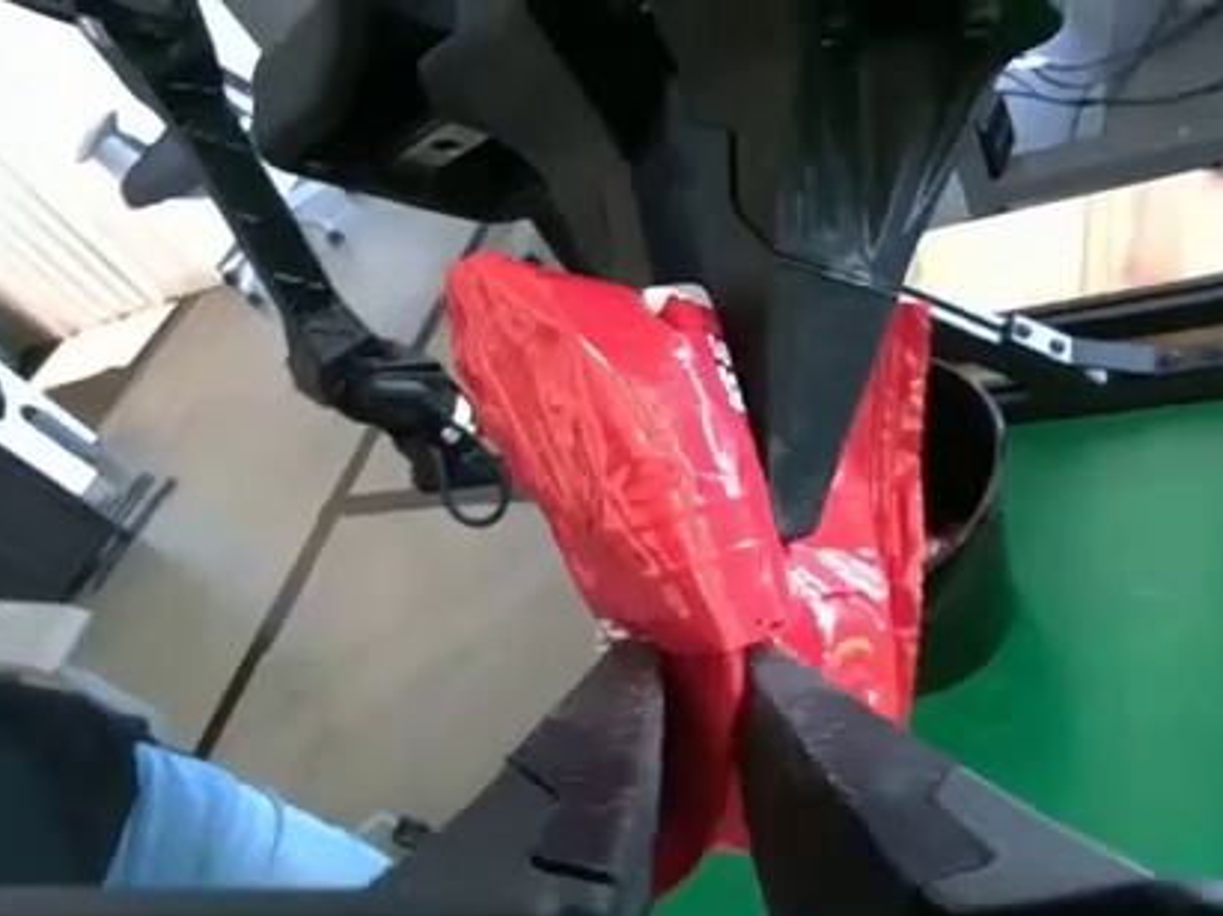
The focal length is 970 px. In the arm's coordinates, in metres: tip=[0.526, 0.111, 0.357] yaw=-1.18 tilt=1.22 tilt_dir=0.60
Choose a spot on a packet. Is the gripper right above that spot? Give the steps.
Packet: at (662, 474)
Going straight down, the gripper lands at: (716, 693)
Error right in the picture: about 0.006 m (measured parallel to the ground, though from here the point appears left of the landing spot)
Error up in the picture: about 0.008 m
Picture right, in the arm's axes = (cos(yaw), sin(yaw)) = (cos(-1.18), sin(-1.18)) = (0.381, -0.925)
Picture up, in the arm's axes = (-sin(yaw), cos(yaw)) = (0.925, 0.381)
Move = error right * picture right + error up * picture up = 0.006 * (0.381, -0.925) + 0.008 * (0.925, 0.381) = (0.010, -0.003) m
New position = tip + move = (0.526, 0.111) + (0.010, -0.003) = (0.536, 0.108) m
Distance to move = sqrt(0.010^2 + (-0.003)^2) = 0.010 m
Lined up (within 0.02 m)? 0.010 < 0.02, so yes
